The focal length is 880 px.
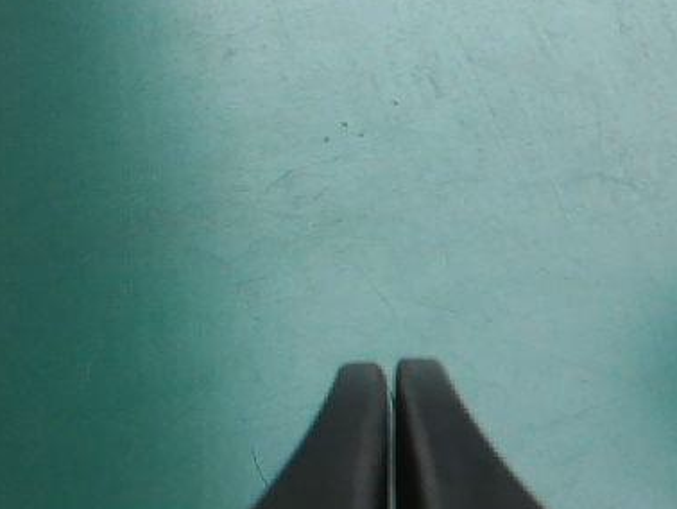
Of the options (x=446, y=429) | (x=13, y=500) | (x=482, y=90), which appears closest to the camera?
(x=446, y=429)

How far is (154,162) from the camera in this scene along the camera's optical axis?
0.413m

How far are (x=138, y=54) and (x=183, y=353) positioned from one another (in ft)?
0.603

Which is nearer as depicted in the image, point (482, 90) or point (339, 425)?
point (339, 425)

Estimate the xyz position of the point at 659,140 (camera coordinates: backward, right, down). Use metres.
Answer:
(-0.426, 0.158, -0.056)

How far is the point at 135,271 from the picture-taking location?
37.5 cm

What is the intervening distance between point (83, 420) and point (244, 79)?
193 mm

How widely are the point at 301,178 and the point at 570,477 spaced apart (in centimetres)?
17.6

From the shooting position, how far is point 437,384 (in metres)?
0.106

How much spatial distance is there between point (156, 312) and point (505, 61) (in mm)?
227

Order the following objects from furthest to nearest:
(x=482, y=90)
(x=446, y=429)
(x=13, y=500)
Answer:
(x=482, y=90), (x=13, y=500), (x=446, y=429)

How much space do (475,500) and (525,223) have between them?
321 millimetres

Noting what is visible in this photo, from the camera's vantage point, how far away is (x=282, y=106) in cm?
43.8

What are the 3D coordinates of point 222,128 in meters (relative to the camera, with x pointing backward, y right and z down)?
(-0.428, -0.056, -0.061)

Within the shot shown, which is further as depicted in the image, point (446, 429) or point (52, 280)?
point (52, 280)

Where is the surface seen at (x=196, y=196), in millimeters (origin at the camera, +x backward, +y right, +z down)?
(-401, -64, -26)

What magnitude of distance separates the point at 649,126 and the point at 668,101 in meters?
0.023

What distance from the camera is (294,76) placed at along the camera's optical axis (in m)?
0.452

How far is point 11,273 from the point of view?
37.4 centimetres

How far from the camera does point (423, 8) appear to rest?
0.489 meters

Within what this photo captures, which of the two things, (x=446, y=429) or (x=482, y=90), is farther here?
(x=482, y=90)

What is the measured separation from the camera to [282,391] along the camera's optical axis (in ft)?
1.122

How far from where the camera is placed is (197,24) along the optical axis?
1.563 feet
